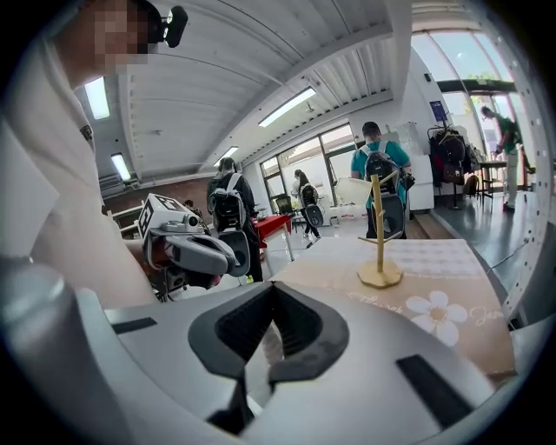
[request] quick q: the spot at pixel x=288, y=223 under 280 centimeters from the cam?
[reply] Yes
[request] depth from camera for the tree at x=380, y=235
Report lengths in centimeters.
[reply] Roughly 35.2 centimeters from the viewpoint.
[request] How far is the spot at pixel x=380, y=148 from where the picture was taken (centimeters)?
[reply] About 101.5 centimeters.
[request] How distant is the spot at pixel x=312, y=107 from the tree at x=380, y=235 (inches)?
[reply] That's roughly 136.6 inches.
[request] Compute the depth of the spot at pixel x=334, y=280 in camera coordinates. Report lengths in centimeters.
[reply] The depth is 43.4 centimeters.
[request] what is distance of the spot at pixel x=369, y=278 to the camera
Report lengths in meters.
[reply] Close to 0.367 meters.
